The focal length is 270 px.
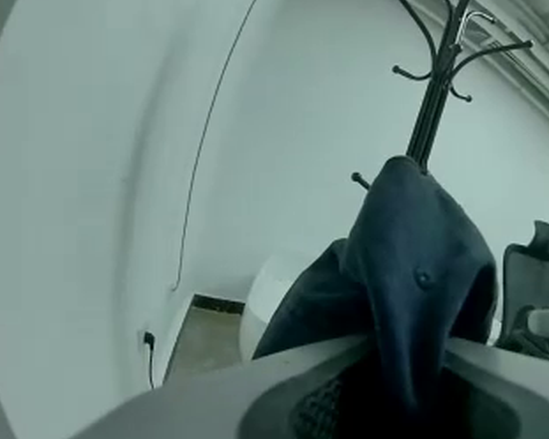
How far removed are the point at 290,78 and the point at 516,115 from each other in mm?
2112

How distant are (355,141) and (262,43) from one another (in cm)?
88.3

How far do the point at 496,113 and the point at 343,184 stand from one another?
62.83 inches

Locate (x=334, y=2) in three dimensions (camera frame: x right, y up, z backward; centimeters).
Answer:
(27.9, 147.6, -148.5)

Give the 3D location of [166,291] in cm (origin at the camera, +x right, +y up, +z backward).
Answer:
(-46.5, -30.1, -119.3)

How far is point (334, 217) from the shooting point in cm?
180.8

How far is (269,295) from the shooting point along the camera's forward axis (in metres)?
1.345

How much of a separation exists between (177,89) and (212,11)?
216 millimetres

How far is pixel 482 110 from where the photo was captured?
1648mm

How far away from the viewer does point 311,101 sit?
1637 mm

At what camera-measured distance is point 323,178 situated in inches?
68.90

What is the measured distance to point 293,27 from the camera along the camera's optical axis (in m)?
1.526

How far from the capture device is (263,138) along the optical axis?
5.520 ft

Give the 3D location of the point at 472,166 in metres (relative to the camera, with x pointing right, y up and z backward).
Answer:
(1.603, 0.443, -1.756)

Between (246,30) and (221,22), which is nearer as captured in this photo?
(221,22)

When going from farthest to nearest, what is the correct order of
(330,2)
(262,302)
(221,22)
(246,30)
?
1. (330,2)
2. (262,302)
3. (246,30)
4. (221,22)

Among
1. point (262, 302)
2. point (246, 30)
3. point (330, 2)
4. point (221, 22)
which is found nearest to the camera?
point (221, 22)

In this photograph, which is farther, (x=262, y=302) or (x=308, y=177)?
(x=308, y=177)

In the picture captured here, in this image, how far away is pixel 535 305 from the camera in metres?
0.776

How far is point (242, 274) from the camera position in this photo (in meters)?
1.878

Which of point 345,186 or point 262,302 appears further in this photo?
point 345,186

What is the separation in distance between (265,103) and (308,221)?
806mm

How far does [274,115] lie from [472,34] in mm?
1723
